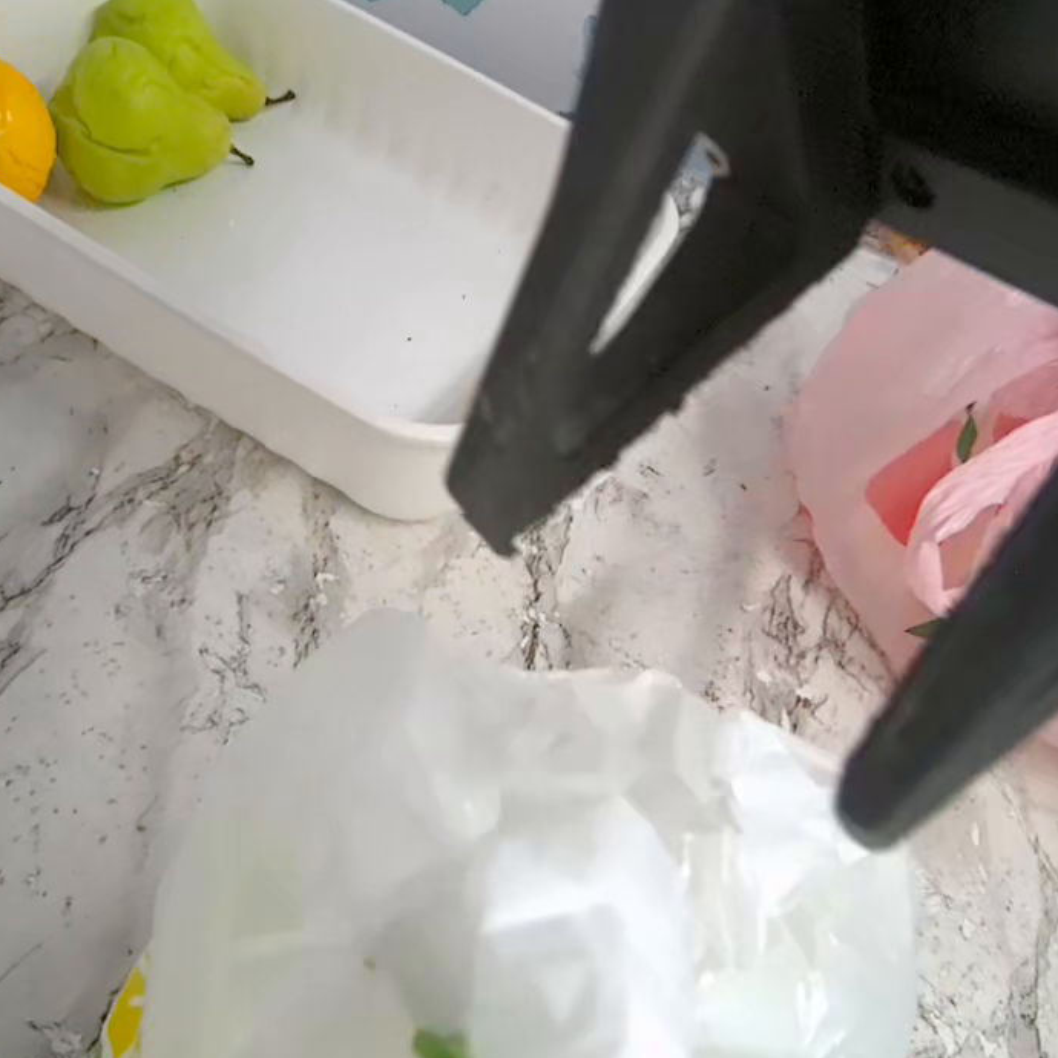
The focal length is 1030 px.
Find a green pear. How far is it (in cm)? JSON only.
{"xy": [146, 140], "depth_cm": 50.8}
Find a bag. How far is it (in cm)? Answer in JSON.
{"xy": [952, 394], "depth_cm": 43.3}
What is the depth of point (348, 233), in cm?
56.6
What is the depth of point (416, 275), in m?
0.557
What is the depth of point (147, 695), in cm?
38.3
